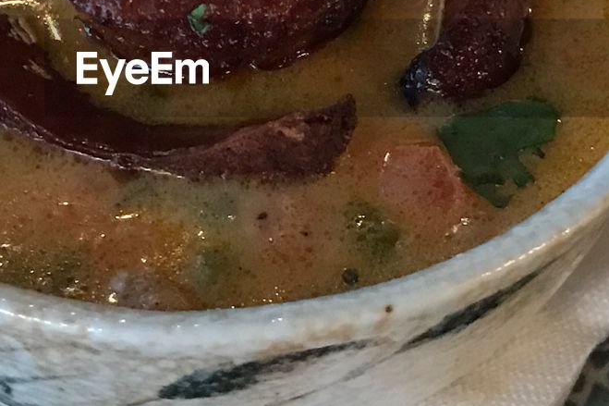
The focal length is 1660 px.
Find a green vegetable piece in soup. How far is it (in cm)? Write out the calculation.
Location: (499, 144)
Endpoints: (459, 173), (554, 106)
Size in pixels = √((554 - 459)² + (173 - 106)²) = 116 px
True size ≈ 1.8 cm
Distance = focal length · true size / size in pixels = 1660 · 1.8 / 116 = 25.8 cm
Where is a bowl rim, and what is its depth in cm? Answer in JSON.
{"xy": [195, 326], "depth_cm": 22.2}
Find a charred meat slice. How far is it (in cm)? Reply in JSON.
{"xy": [110, 135], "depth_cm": 25.9}
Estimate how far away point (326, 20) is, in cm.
26.5
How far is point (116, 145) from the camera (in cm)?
25.7
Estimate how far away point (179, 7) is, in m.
0.26
